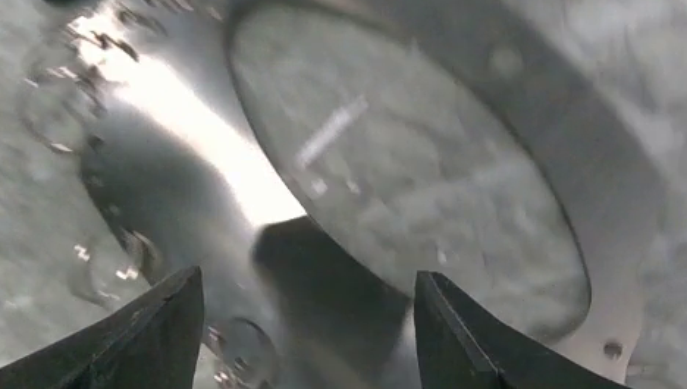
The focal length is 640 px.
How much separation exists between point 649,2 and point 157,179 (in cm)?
13.2

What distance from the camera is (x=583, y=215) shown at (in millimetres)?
155

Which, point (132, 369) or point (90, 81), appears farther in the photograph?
point (90, 81)

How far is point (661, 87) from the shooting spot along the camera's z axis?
0.147 metres

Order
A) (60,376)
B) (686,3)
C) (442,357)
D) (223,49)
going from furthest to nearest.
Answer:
(223,49), (686,3), (442,357), (60,376)

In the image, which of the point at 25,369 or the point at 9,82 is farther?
the point at 9,82

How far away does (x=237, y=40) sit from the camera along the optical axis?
168 mm

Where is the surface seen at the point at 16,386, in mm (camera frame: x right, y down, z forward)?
(-41, 24, 79)

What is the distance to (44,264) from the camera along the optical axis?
0.190 m

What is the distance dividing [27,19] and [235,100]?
6.7 centimetres

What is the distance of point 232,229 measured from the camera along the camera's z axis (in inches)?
6.88

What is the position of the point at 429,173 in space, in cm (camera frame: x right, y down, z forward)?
(2.2, -0.5, 16.1)

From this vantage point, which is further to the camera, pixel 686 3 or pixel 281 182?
pixel 281 182

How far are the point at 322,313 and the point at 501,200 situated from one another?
56 millimetres

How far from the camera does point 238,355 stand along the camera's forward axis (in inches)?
7.06

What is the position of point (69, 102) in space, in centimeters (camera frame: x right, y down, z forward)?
(-7.8, -2.6, 18.1)

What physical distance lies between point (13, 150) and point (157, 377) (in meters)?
0.113

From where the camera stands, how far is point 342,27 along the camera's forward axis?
16.1cm

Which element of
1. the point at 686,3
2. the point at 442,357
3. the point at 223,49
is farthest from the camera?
the point at 223,49

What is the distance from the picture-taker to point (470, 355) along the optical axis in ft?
0.293

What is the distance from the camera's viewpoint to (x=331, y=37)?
16.2 centimetres

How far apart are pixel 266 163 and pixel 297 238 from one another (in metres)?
0.022

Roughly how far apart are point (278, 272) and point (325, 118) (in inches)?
1.72
